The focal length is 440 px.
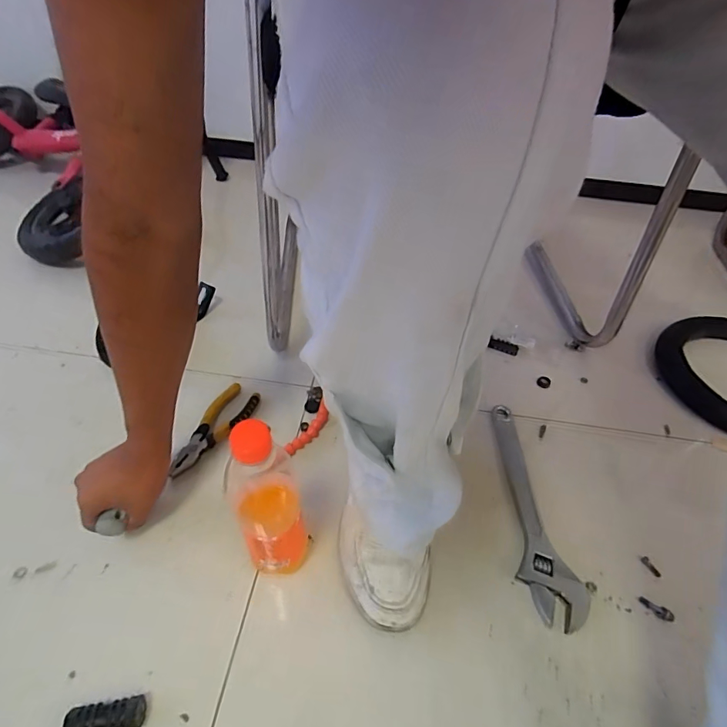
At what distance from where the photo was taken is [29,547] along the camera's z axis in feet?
1.629

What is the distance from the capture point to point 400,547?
450 mm

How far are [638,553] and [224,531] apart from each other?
19.45 inches

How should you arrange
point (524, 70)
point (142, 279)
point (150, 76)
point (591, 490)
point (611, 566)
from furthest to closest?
point (591, 490)
point (611, 566)
point (142, 279)
point (150, 76)
point (524, 70)

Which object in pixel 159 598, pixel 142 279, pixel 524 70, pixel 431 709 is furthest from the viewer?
pixel 159 598

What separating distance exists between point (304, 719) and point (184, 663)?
128 mm

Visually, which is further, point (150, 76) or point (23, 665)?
point (23, 665)

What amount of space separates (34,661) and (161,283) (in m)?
0.396

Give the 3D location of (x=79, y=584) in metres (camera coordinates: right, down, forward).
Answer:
(-0.305, 0.237, 0.473)

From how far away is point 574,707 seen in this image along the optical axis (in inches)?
16.65

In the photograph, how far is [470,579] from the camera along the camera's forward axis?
19.49 inches

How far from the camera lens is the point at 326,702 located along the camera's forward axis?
1.368 feet

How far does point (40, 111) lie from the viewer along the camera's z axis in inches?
47.28

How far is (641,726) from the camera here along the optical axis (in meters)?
0.415

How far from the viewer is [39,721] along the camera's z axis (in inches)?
15.60

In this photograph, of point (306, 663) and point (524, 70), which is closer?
point (524, 70)

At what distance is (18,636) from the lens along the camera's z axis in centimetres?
44.0

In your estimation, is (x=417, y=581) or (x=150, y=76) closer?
(x=150, y=76)

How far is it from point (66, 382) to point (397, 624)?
0.579 m

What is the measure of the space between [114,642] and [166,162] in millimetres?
455

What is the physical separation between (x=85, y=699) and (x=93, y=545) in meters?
0.148

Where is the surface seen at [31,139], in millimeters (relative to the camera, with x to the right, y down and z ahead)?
(-792, -535, 1048)

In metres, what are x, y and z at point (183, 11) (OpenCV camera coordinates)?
(-0.085, -0.166, 0.208)
